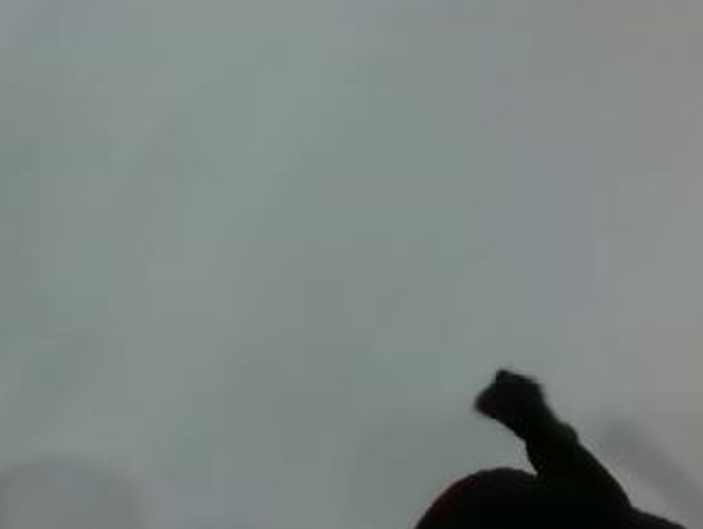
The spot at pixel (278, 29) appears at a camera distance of 15.4 inches.
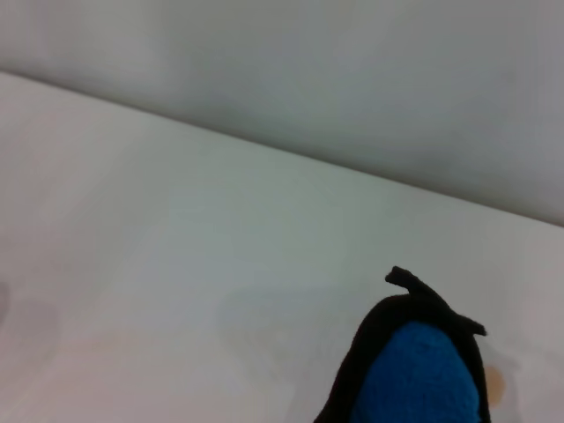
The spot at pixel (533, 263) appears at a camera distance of 11.6 inches.
